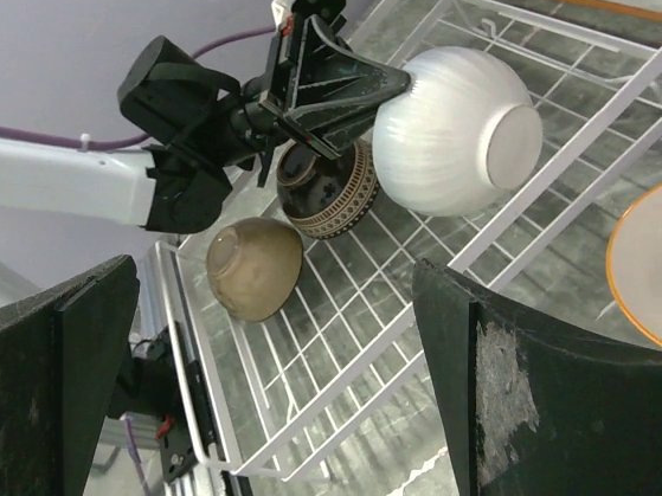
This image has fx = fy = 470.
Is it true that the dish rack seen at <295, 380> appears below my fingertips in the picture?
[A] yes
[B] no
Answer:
A
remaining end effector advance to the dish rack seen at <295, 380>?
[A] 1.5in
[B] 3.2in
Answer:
B
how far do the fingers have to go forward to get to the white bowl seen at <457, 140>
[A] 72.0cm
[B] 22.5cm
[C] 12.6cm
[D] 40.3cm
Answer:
C
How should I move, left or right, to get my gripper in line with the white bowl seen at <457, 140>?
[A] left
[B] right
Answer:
B
